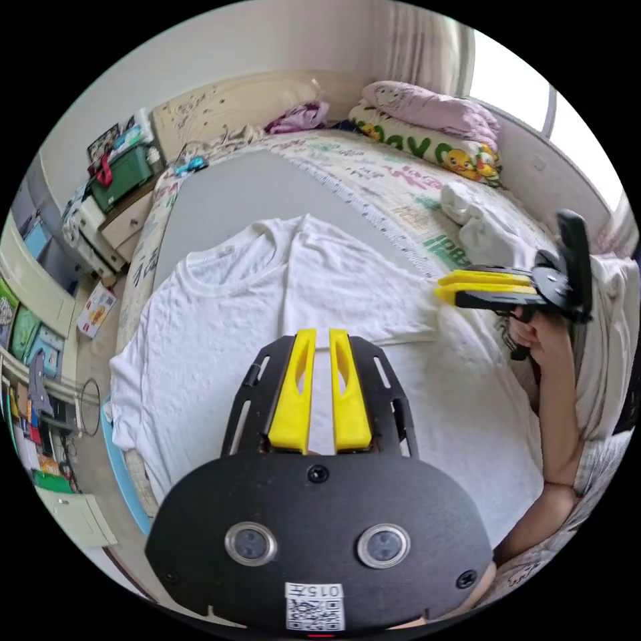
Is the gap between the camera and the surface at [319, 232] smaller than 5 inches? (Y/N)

N

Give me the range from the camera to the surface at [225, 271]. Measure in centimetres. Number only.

28.7

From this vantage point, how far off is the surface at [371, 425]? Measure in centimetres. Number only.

6.4

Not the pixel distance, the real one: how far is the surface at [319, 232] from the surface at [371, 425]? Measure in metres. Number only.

0.331

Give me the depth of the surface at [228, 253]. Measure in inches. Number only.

12.0

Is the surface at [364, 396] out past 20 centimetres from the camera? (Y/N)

N

